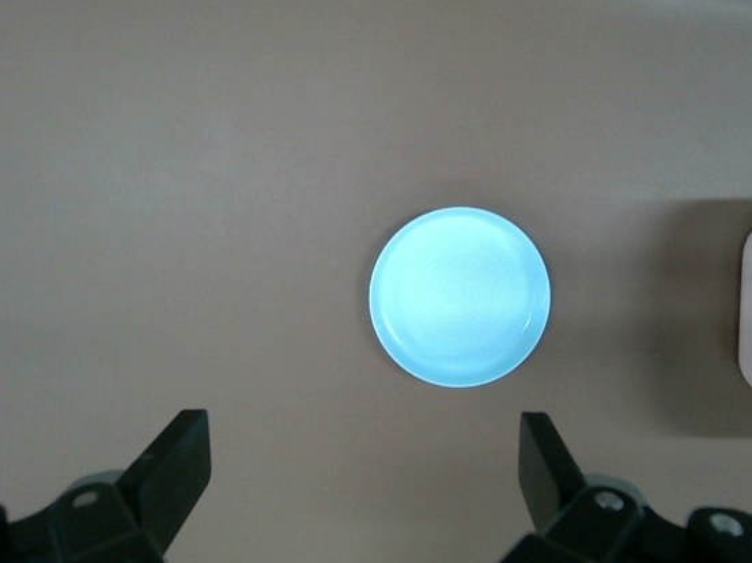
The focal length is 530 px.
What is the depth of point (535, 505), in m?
0.132
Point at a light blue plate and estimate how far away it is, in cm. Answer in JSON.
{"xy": [461, 283], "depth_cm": 55.6}
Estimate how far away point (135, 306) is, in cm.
56.1
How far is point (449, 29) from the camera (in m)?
0.551
